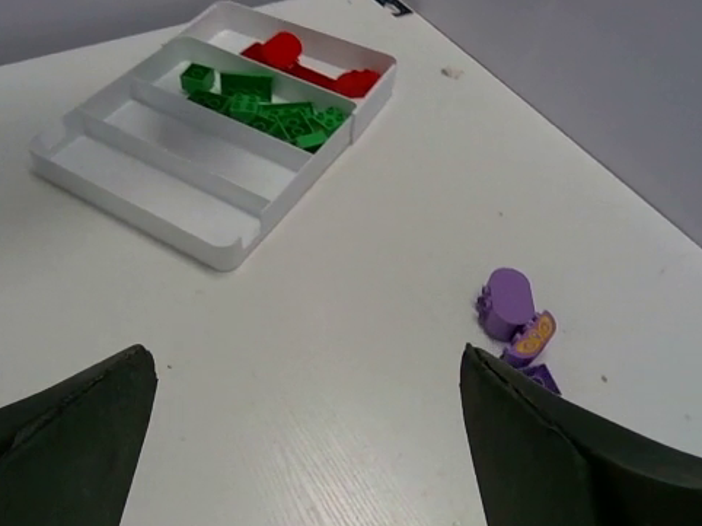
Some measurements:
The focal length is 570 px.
in the picture how much farther away the surface at (239,51) is than the surface at (136,379)
Tell me briefly.
Approximately 650 millimeters.
1600 millimeters — is the surface at (91,77) closer than that to the camera?
Yes
Verify: the surface at (606,147) has smaller depth from the camera than the surface at (12,372).
No
What distance separates the surface at (72,10) from the camera? Tell me briefly.
Approximately 764 millimeters.
Distance, the surface at (91,77) to the surface at (72,10)? Tell me briefly.
Best guess: 119 millimeters.
How far is the surface at (12,372) located from the surface at (606,147)? Tell me briefly.
Roughly 669 millimeters in a straight line.
Please report the distance between the lens and the surface at (175,54). Tell me briefly.
The depth is 737 millimeters.
